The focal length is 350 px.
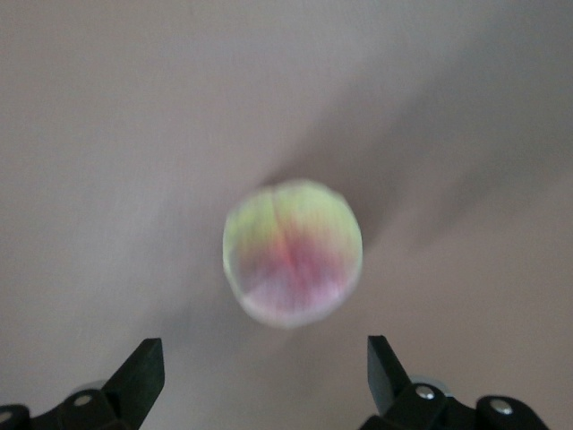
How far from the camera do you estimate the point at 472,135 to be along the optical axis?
0.200 meters

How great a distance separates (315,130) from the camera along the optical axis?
0.667 feet

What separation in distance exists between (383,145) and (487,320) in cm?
13.9

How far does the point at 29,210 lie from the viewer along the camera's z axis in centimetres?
22.4

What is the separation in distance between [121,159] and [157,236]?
0.174ft

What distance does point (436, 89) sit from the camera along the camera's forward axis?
7.64 inches

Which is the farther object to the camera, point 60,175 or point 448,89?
point 60,175

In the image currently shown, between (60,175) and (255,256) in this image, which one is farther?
(60,175)

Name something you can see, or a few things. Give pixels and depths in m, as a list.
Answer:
- peach (293, 253): 0.159 m

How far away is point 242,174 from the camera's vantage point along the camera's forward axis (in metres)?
0.210

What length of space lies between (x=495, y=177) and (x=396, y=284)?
0.292ft

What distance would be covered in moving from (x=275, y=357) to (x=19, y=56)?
0.811ft

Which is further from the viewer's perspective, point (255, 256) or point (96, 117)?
point (96, 117)

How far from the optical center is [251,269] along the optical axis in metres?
0.165

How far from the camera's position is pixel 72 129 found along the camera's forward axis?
0.209 metres

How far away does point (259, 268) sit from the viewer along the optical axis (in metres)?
0.163

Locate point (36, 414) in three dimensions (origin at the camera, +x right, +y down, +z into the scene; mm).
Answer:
(-197, 154, 268)

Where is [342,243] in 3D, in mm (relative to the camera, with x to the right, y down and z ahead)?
(25, 13, 164)
